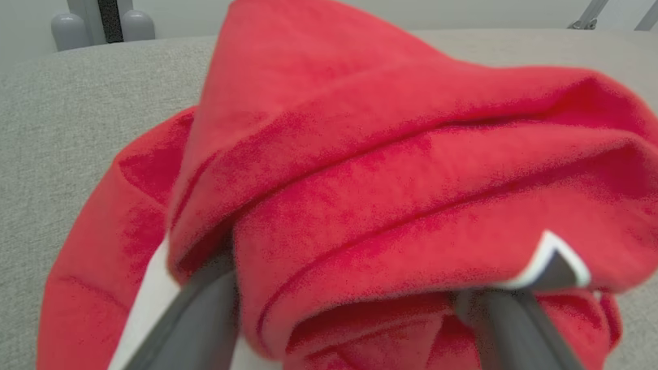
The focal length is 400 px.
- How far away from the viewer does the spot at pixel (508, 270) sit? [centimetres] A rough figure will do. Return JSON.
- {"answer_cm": 7}
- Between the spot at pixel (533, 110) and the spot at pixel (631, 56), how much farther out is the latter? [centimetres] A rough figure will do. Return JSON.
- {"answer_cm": 36}
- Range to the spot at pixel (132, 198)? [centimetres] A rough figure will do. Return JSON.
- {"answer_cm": 14}
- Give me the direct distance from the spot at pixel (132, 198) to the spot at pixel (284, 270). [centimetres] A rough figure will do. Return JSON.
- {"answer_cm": 9}
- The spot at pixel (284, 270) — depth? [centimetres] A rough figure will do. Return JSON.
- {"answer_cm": 8}
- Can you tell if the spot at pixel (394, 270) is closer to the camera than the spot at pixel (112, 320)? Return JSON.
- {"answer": true}
